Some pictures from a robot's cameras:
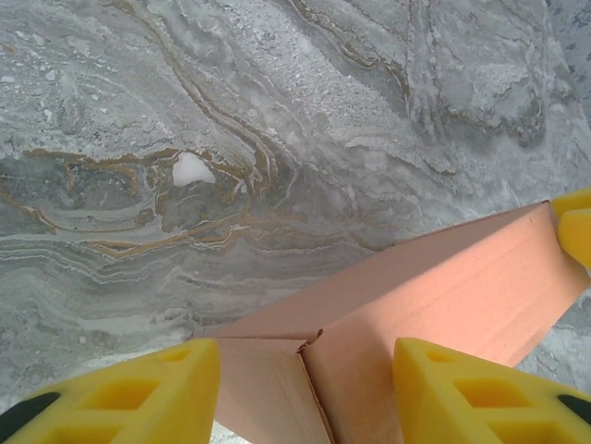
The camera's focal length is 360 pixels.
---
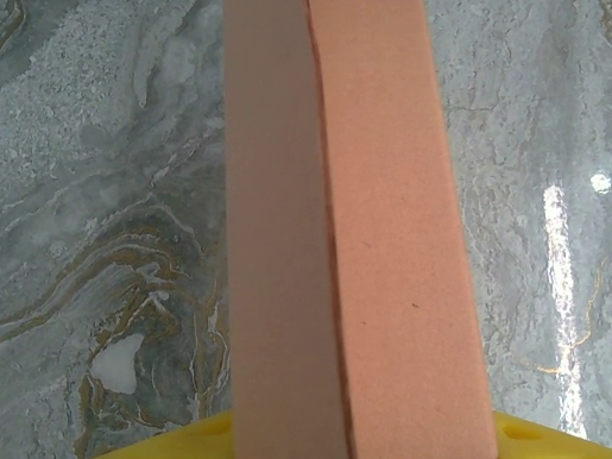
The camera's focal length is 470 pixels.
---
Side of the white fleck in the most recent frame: left.
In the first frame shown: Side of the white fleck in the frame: left.
